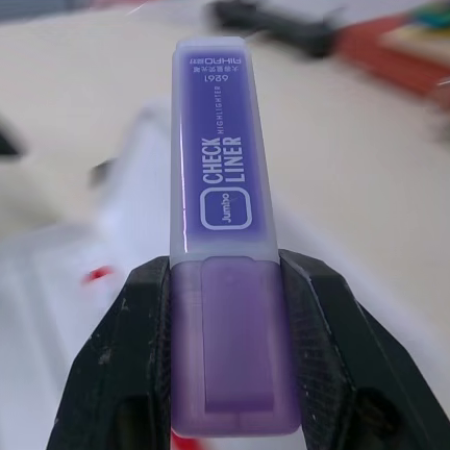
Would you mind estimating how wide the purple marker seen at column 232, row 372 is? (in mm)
24 millimeters
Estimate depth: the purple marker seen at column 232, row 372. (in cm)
7.8 centimeters
